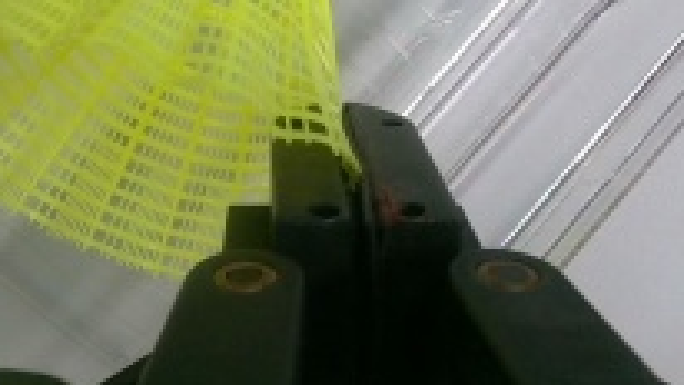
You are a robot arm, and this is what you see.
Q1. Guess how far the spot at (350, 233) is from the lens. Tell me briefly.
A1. Looks like 3.4 inches.

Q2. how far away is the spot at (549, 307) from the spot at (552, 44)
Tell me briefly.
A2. It comes to 4.4 inches.

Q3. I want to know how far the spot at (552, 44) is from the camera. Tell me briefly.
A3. That's 6.8 inches.

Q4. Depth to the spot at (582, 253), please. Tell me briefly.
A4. Depth: 7.2 inches.

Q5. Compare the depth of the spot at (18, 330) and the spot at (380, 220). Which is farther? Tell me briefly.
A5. the spot at (18, 330)

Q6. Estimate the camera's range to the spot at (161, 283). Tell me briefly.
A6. Approximately 6.0 inches.

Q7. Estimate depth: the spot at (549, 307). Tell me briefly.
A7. It's about 3.0 inches away.

